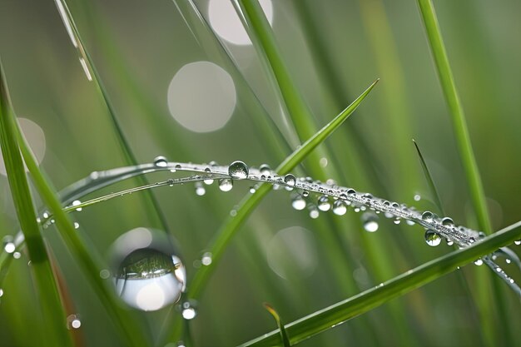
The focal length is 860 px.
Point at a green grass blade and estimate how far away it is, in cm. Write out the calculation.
Position in the image: (261, 193)
Opposite edges: (188, 296), (376, 80)
Span in the image = √((376 - 188)² + (296 - 80)²) = 286 px
Actual span ≈ 1.8 cm
Distance = focal length · actual span / span in the image = 860 · 1.8 / 286 = 5.4 cm
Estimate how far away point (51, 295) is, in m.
0.047
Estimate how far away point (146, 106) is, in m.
0.077
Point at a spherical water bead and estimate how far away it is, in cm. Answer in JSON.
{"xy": [147, 270], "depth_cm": 5.5}
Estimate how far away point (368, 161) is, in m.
0.066
